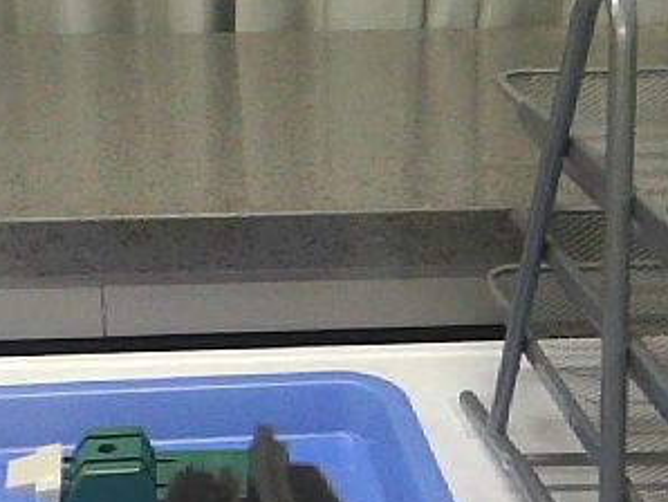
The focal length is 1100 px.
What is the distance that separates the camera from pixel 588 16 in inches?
17.72

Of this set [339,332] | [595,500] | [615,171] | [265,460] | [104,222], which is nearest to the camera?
[265,460]

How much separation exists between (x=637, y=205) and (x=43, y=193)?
0.43m

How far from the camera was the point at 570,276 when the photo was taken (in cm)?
50.7

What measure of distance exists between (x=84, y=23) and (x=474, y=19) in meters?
0.45

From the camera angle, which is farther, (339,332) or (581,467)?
(339,332)

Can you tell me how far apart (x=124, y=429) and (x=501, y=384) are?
0.681ft

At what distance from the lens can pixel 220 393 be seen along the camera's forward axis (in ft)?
1.99

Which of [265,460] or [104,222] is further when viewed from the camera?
[104,222]

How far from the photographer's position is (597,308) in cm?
47.5

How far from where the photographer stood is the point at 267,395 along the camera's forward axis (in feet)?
2.01

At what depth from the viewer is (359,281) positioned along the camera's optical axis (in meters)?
0.73

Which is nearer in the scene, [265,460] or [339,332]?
[265,460]

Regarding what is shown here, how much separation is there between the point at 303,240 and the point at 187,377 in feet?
0.44

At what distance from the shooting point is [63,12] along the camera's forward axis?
1230 mm

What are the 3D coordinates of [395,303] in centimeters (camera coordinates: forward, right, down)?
(73.8, 4.1, 3.5)

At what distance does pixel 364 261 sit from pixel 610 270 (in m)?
0.30

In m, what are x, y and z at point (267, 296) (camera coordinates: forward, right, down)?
(0.725, -0.044, 0.030)

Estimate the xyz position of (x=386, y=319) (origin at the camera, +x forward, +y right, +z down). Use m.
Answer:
(0.743, 0.035, 0.046)

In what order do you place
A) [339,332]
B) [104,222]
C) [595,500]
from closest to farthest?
[595,500] < [104,222] < [339,332]

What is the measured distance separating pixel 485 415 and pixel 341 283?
14.2 cm

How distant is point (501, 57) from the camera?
46.03 inches

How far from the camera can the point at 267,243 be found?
2.317ft
